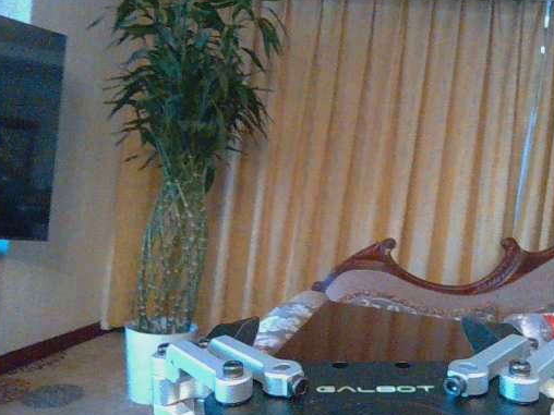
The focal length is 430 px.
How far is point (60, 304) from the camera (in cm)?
244.5
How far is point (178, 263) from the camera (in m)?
2.20
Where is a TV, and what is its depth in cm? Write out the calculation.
Location: (26, 53)
Endpoints: (27, 24), (27, 239)
Size in the image = 239 − 24 = 215 px
Real size ≈ 93.8 cm
Depth = focal length × real size / size in the image = 430 × 93.8 / 215 = 187.6 cm
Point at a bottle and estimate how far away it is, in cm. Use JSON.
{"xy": [540, 326], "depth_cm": 71.0}
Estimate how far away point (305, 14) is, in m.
2.64
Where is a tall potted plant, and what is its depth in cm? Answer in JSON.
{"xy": [187, 88], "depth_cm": 192.5}
